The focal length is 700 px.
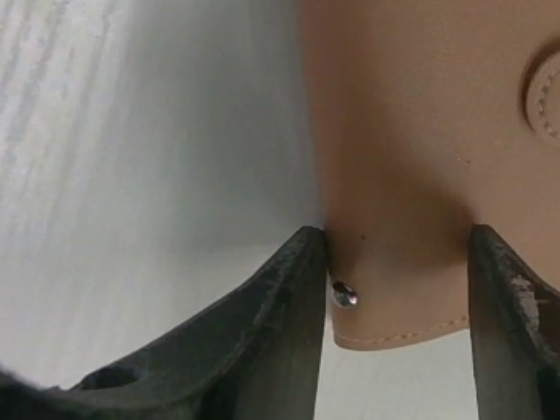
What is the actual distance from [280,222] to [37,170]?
4.9 cm

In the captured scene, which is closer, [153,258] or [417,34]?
[417,34]

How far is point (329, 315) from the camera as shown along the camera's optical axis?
0.15 m

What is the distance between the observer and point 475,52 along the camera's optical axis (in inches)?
4.87

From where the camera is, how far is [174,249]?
0.15 meters

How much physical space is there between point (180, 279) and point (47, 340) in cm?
3.0

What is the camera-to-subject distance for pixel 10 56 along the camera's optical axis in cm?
13.5

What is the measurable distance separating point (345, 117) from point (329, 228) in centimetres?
2.4

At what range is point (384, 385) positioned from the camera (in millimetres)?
176

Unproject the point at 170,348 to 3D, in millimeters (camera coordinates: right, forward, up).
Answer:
(-13, 89, -17)

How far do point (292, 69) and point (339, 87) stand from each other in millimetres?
17

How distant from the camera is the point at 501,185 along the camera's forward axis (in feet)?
0.45

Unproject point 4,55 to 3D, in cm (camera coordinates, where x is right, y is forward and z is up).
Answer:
(-4.9, 13.5, 2.8)

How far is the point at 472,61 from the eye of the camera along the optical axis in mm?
124

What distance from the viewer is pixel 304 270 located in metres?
0.12

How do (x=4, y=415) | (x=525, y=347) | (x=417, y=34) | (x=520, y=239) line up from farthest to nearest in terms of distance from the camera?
(x=520, y=239) → (x=417, y=34) → (x=525, y=347) → (x=4, y=415)

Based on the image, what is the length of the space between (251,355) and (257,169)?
7.0 cm

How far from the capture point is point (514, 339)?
0.08m

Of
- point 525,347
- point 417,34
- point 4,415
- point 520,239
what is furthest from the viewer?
point 520,239

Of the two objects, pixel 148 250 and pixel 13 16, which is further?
pixel 148 250

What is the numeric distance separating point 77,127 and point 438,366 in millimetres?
102

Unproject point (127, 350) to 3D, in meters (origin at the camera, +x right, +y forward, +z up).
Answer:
(-0.032, 0.163, -0.030)
